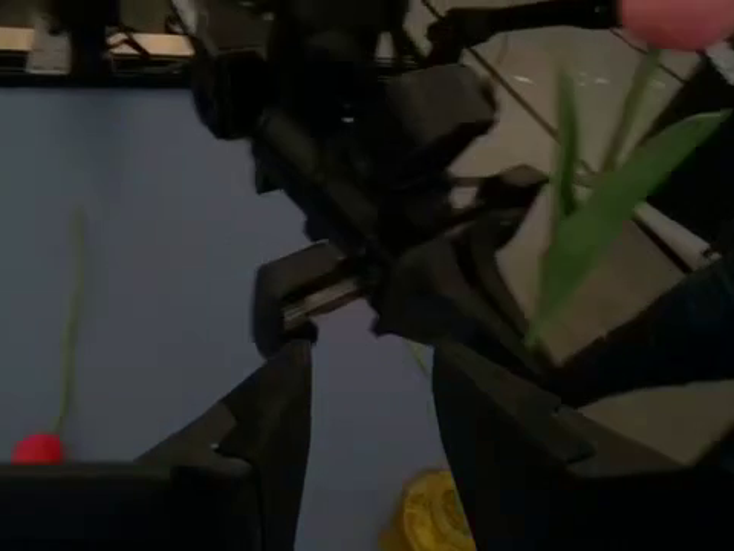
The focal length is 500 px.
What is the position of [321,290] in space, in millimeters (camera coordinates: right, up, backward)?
(-20, -6, -214)

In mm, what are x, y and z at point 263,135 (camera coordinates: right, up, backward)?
(-58, 78, -272)

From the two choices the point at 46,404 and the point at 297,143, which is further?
the point at 46,404

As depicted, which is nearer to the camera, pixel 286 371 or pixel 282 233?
pixel 286 371

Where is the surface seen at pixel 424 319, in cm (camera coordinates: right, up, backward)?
(2.6, -2.0, -22.9)

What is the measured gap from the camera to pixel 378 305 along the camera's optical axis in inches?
9.05

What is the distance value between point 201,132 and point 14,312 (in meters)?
0.359

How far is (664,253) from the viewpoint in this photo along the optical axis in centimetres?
210.9

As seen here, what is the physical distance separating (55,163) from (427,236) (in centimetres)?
54.9

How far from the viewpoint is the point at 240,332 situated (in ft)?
1.604

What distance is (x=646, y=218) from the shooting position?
2.207 m

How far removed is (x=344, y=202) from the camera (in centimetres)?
24.0

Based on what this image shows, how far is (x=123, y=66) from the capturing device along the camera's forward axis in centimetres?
72.5

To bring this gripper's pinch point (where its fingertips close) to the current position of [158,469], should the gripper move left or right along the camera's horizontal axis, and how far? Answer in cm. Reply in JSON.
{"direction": "left", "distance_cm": 1.7}

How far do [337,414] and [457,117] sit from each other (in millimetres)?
320

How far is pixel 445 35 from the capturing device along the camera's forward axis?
89.1cm

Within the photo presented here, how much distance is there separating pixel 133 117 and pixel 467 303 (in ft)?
2.081

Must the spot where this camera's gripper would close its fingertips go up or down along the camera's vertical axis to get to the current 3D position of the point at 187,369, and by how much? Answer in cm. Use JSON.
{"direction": "down", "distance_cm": 6.7}

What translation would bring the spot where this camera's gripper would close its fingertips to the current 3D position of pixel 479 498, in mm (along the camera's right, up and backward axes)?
(17, -17, 26)

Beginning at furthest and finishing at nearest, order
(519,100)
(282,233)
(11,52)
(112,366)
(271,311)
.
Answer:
(519,100), (11,52), (282,233), (112,366), (271,311)

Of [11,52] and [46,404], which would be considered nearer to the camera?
[46,404]

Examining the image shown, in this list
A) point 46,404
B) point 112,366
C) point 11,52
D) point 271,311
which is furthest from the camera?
point 11,52

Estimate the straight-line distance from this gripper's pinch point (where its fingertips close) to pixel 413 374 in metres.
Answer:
0.409

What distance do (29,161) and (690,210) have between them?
2.347 metres

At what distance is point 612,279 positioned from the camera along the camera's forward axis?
1.916 meters

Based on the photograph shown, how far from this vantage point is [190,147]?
2.173 ft

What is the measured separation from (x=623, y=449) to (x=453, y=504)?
318 mm
